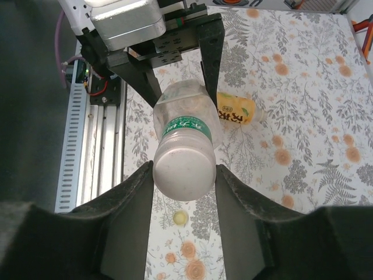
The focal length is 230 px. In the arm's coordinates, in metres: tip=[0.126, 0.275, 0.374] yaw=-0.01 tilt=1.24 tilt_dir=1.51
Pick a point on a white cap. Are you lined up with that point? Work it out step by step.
White cap: pixel (183, 169)
Where the gripper would land, going straight down: (184, 168)
Gap right in the picture: about -0.002 m
Gap up in the picture: about -0.004 m
Picture right, in the arm's axes = (cos(yaw), sin(yaw)) = (cos(-0.01), sin(-0.01)) = (1.000, -0.010)
Picture up, in the arm's axes = (-sin(yaw), cos(yaw)) = (0.010, 1.000)
Move = gap right * picture right + gap up * picture up = -0.002 * (1.000, -0.010) + (-0.004) * (0.010, 1.000) = (-0.002, -0.004) m
New position = tip + move = (0.126, 0.275) + (-0.002, -0.004) = (0.124, 0.271) m
Distance to move = sqrt((-0.002)^2 + (-0.004)^2) = 0.004 m
Lined up (within 0.02 m)? 0.004 < 0.02, so yes
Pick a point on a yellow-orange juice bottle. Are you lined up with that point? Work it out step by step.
Yellow-orange juice bottle: pixel (236, 111)
Where the gripper would land, going straight down: (184, 168)
Gap right in the picture: about 0.154 m
Gap up in the picture: about 0.214 m
Picture right, in the arm's axes = (cos(yaw), sin(yaw)) = (cos(-0.01), sin(-0.01)) = (1.000, -0.010)
Picture up, in the arm's axes = (-sin(yaw), cos(yaw)) = (0.010, 1.000)
Move = gap right * picture right + gap up * picture up = 0.154 * (1.000, -0.010) + 0.214 * (0.010, 1.000) = (0.156, 0.212) m
New position = tip + move = (0.126, 0.275) + (0.156, 0.212) = (0.282, 0.487) m
Distance to move = sqrt(0.156^2 + 0.212^2) = 0.263 m
Lined up (within 0.02 m)? 0.263 >= 0.02, so no
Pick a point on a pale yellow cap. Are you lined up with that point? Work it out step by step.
Pale yellow cap: pixel (179, 219)
Where the gripper would land, going straight down: (184, 168)
Gap right in the picture: about 0.033 m, ignoring height (the point only appears left of the landing spot because of the viewpoint)
Gap up in the picture: about -0.018 m
Picture right, in the arm's axes = (cos(yaw), sin(yaw)) = (cos(-0.01), sin(-0.01)) = (1.000, -0.010)
Picture up, in the arm's axes = (-sin(yaw), cos(yaw)) = (0.010, 1.000)
Move = gap right * picture right + gap up * picture up = 0.033 * (1.000, -0.010) + (-0.018) * (0.010, 1.000) = (0.033, -0.018) m
New position = tip + move = (0.126, 0.275) + (0.033, -0.018) = (0.159, 0.257) m
Distance to move = sqrt(0.033^2 + (-0.018)^2) = 0.038 m
Lined up (within 0.02 m)? 0.038 >= 0.02, so no
